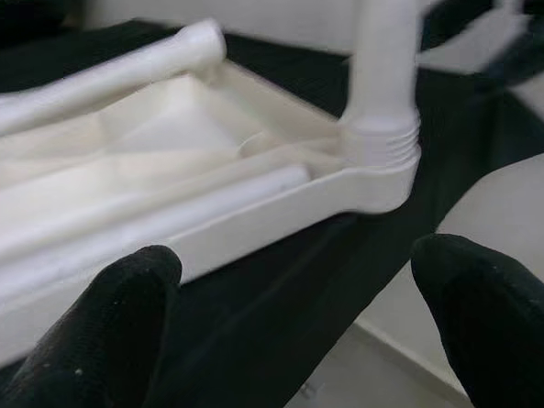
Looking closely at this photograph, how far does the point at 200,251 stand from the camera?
8.52 inches

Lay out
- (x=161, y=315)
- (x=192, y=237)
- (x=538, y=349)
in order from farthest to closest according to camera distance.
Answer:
(x=192, y=237) > (x=161, y=315) > (x=538, y=349)

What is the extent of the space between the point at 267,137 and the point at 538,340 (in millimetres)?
287

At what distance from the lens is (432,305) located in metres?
0.090

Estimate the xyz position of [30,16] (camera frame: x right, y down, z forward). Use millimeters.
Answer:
(-568, -443, 873)

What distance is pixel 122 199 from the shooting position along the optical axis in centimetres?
26.4

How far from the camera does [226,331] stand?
20.3cm

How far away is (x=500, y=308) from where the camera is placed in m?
0.068

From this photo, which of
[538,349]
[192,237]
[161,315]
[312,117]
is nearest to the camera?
[538,349]

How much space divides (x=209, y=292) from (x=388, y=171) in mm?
145

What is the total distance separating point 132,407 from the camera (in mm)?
68

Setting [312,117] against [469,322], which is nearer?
[469,322]

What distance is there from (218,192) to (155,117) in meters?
0.175

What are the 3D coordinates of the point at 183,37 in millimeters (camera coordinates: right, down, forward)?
(-89, -166, 370)

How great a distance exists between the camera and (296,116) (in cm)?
33.7

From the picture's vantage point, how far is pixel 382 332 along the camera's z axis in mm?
857

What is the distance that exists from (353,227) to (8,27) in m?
1.000

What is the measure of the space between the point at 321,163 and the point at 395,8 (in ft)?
0.356

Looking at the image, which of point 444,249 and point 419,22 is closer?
point 444,249

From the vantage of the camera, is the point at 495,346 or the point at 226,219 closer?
the point at 495,346

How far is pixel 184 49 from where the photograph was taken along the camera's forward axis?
0.378 metres

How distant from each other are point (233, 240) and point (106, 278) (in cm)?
15.1

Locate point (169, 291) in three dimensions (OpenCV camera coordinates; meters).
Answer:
(-0.025, 0.022, 0.091)
